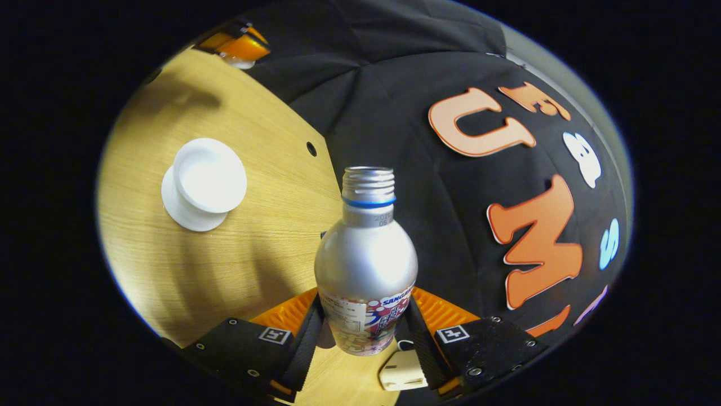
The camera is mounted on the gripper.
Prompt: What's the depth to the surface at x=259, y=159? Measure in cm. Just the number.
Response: 28.3

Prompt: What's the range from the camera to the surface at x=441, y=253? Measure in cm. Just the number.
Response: 39.5

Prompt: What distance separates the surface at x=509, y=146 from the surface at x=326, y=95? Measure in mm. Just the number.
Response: 620

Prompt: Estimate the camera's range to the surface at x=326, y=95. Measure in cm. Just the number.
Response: 53.0

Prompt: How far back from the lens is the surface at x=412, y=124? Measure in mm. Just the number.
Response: 450

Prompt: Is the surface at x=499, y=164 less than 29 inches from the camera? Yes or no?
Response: Yes

